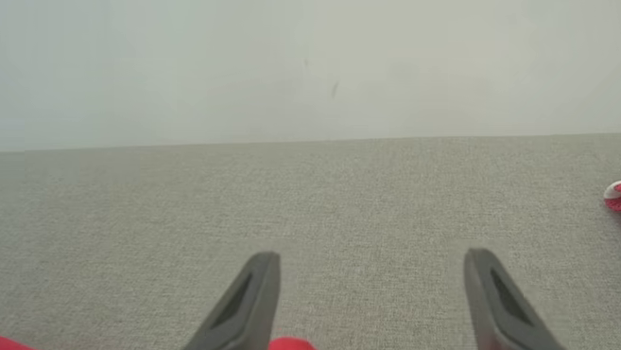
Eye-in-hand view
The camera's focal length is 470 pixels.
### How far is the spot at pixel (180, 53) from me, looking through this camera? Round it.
63 cm

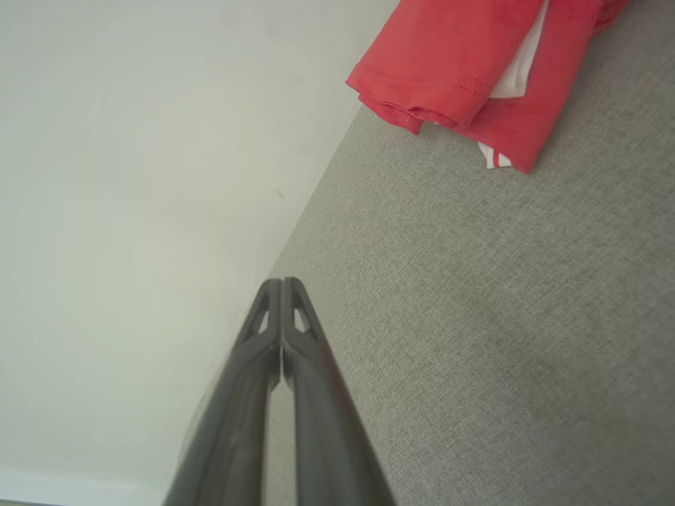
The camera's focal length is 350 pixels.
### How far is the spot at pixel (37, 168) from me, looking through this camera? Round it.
40 cm

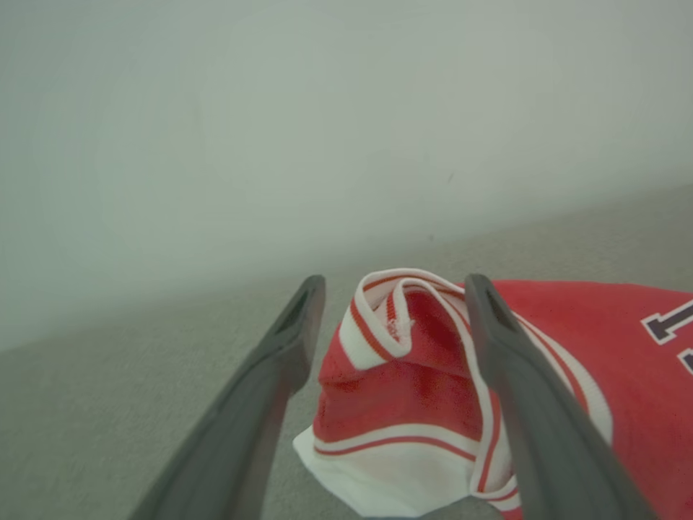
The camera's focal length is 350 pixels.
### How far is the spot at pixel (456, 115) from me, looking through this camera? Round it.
40 cm

